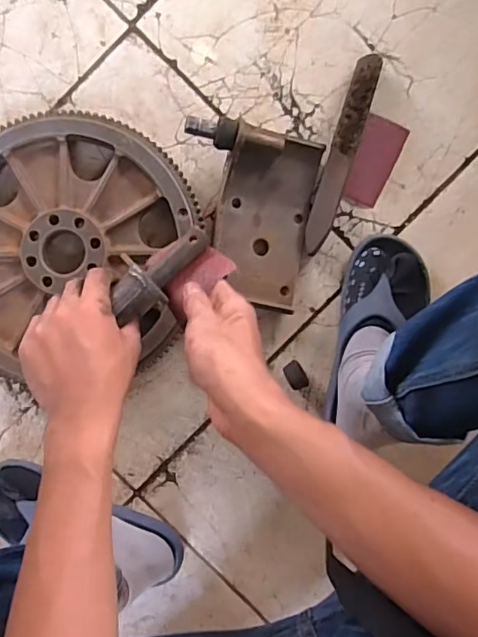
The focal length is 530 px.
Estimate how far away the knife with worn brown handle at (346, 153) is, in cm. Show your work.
Endpoints: (373, 53), (308, 256)
Physical size ≈ 25.2 cm
Size in pixels = sqrt((373 - 308)^2 + (256 - 53)^2) = 213 px
Depth = focal length * physical size / size in pixels = 530 * 25.2 / 213 = 62.7 cm
